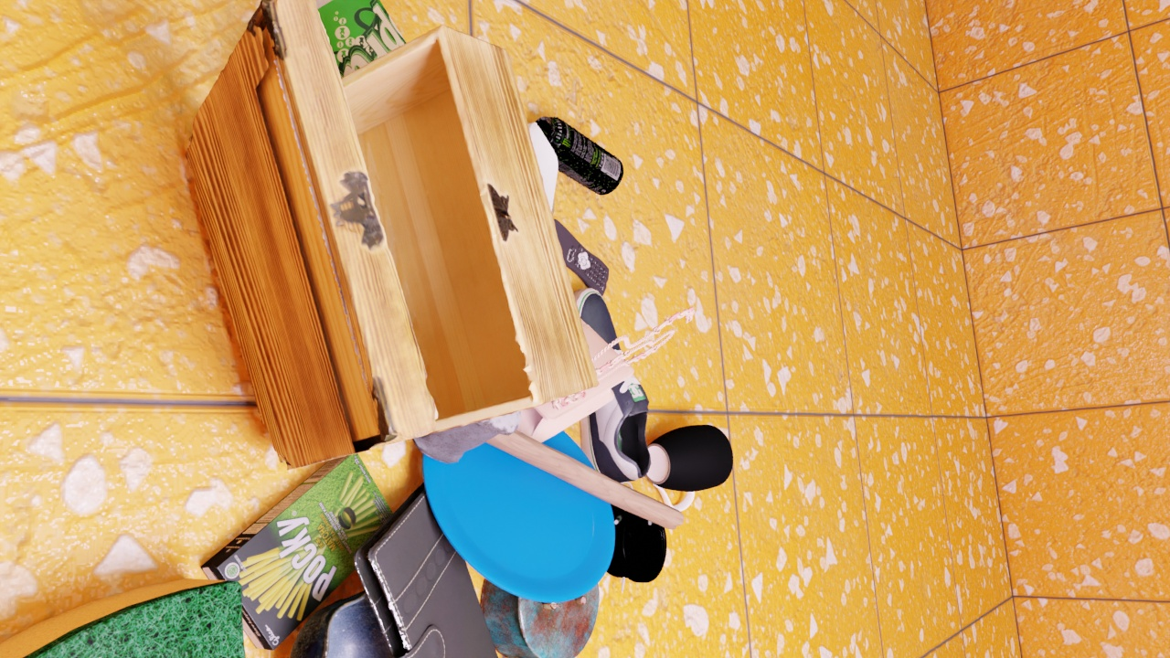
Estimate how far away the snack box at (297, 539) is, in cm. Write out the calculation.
Edge pixels: (243, 619), (386, 502)
Real span ≈ 15.0 cm
Apparent span = √((386 − 243)² + (619 − 502)²) = 185 px
Focal length ≈ 840 px
Distance from the camera = focal length × real span ÷ apparent span = 840 × 15.0 ÷ 185 = 68.1 cm
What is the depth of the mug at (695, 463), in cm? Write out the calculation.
Edge pixels: (654, 484), (726, 435)
Real span ≈ 11.2 cm
Apparent span = √((726 − 654)² + (484 − 435)²) = 87 px
Distance from the camera = focal length × real span ÷ apparent span = 840 × 11.2 ÷ 87 = 108.1 cm
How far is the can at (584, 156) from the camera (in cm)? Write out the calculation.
Edge pixels: (535, 122), (620, 181)
Real span ≈ 12.6 cm
Apparent span = √((620 − 535)² + (181 − 122)²) = 103 px
Distance from the camera = focal length × real span ÷ apparent span = 840 × 12.6 ÷ 103 = 102.8 cm
